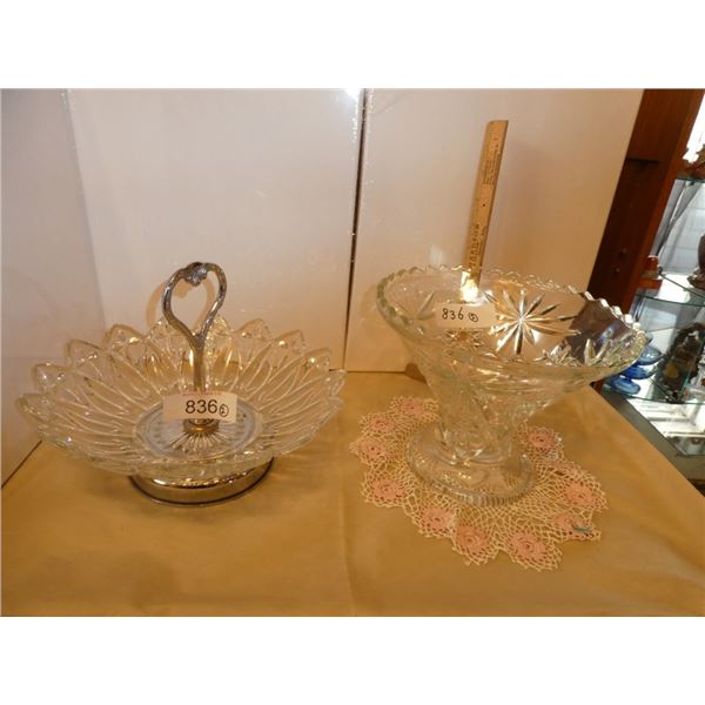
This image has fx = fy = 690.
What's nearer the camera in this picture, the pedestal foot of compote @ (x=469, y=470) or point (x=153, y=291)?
the pedestal foot of compote @ (x=469, y=470)
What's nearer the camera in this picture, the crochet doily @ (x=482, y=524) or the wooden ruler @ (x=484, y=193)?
the crochet doily
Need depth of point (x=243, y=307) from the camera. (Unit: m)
0.77 m
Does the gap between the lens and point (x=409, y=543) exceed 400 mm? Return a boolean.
true
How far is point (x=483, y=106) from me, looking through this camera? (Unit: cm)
70 cm
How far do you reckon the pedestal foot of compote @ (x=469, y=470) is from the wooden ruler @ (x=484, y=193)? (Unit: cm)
29 cm
